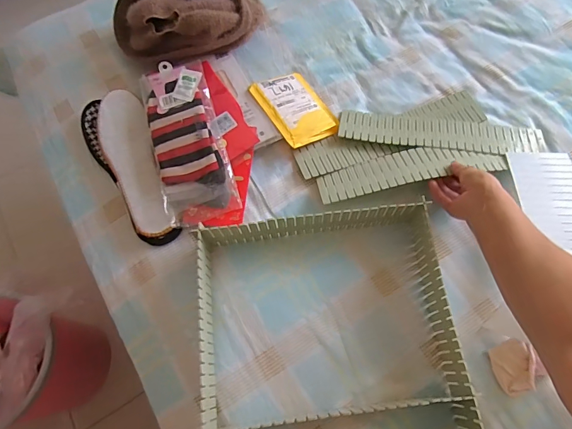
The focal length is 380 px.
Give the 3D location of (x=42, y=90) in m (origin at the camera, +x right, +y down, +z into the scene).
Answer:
(-0.404, -0.207, 0.665)

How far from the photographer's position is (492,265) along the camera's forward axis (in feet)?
1.255

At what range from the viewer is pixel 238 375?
493mm

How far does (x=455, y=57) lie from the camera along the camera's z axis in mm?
658

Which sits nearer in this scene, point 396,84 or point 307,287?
point 307,287

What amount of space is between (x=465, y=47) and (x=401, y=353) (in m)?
0.533

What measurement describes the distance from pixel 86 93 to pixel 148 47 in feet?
0.449

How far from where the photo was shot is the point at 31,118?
65.8 centimetres

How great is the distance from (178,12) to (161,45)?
5.6 cm

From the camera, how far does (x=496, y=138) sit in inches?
22.75

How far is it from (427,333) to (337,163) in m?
0.277

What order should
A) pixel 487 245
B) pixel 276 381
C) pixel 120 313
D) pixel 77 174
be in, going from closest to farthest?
pixel 487 245, pixel 276 381, pixel 120 313, pixel 77 174

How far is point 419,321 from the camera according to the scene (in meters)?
0.508

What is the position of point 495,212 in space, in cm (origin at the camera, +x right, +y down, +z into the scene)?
(22.9, -0.2, 40.5)

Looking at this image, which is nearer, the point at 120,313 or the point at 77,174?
the point at 120,313

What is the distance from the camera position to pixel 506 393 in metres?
0.466

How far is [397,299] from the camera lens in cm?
51.7

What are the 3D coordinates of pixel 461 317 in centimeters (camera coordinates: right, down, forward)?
(24.2, 14.1, 51.1)

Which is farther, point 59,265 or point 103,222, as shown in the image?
point 59,265

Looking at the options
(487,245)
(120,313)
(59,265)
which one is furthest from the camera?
(59,265)

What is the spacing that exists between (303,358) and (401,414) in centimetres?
14.1

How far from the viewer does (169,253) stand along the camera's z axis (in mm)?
557

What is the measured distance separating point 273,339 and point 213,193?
0.707ft
